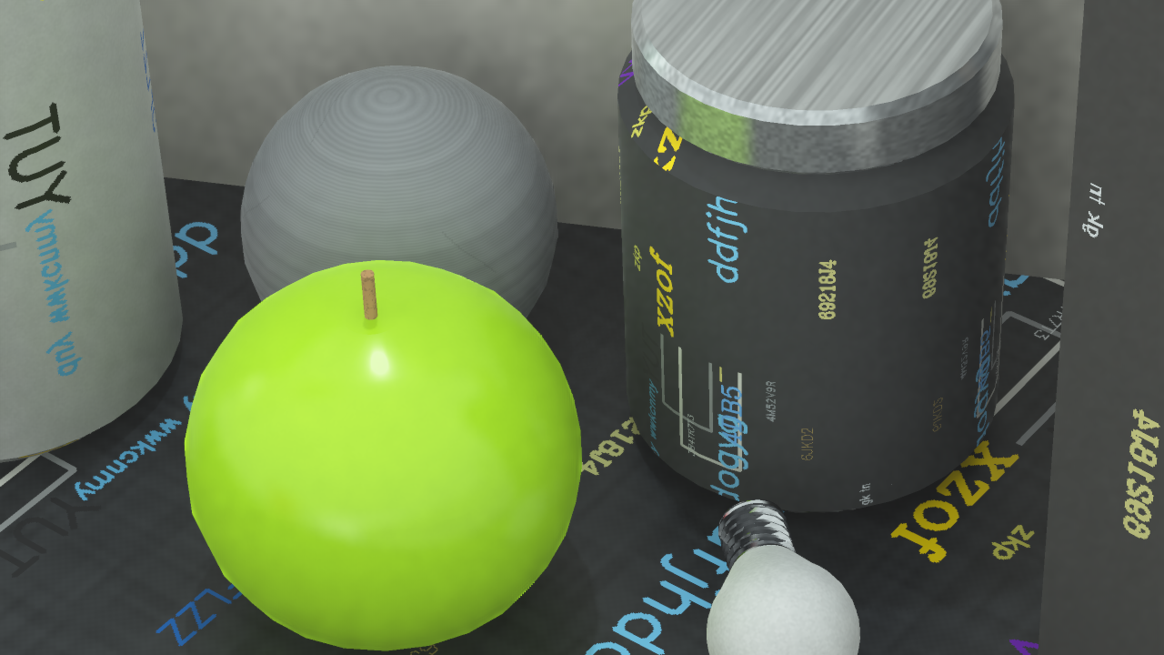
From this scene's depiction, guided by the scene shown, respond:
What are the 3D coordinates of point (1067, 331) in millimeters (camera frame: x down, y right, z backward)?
(1, 86, -639)

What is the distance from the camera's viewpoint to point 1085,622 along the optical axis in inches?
26.68

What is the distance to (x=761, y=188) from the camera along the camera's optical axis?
67.6cm

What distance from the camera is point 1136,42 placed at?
1.937 ft

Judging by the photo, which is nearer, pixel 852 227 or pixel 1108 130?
pixel 1108 130

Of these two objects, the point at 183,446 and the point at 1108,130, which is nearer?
the point at 1108,130

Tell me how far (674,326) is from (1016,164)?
0.10 metres

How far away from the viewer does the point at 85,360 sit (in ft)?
2.42

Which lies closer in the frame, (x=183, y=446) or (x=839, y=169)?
(x=839, y=169)

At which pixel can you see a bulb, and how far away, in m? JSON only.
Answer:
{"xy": [776, 592], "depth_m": 0.674}

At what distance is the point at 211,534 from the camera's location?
0.68m

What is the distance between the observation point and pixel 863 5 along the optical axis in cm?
69.0

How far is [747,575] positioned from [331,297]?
95 millimetres

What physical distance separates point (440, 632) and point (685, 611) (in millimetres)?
56

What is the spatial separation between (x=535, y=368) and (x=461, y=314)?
0.02 metres

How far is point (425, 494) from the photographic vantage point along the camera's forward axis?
66.0 centimetres

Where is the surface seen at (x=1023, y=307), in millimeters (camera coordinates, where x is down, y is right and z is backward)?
(-4, 96, -780)

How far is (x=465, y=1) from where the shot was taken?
77.3cm
